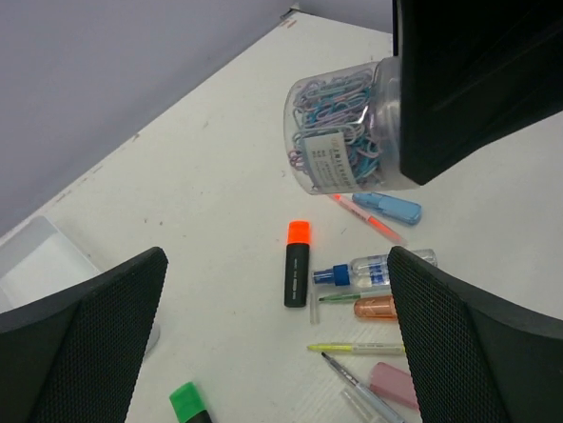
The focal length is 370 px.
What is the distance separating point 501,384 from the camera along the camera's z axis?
2.86 inches

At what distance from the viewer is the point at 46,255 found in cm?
52.7

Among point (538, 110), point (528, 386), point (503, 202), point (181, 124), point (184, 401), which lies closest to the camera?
point (528, 386)

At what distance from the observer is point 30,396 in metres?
0.079

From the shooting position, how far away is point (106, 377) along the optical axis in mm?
105

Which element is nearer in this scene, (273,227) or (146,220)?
(273,227)

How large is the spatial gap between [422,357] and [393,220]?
0.346m

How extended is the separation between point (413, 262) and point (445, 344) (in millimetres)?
31

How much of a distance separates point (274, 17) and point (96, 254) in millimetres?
624

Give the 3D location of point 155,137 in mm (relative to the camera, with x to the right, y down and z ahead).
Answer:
(-216, -127, 643)

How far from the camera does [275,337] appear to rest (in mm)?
390

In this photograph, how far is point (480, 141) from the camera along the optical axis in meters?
0.122

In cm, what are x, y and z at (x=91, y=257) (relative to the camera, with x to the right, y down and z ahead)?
(-25.9, 6.3, 51.1)

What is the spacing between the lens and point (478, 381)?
81 mm

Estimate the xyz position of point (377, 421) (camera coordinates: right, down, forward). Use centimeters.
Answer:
(8.5, 18.6, 32.4)

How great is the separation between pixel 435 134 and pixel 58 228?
0.583 metres

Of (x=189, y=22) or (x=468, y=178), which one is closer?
(x=468, y=178)

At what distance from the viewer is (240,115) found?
628 millimetres

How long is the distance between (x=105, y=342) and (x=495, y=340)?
0.098 m

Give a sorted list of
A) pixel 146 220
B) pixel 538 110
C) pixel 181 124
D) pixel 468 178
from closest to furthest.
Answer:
pixel 538 110, pixel 468 178, pixel 146 220, pixel 181 124

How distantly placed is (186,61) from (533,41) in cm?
70.9

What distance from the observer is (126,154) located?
24.82 inches

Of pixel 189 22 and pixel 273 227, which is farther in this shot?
pixel 189 22
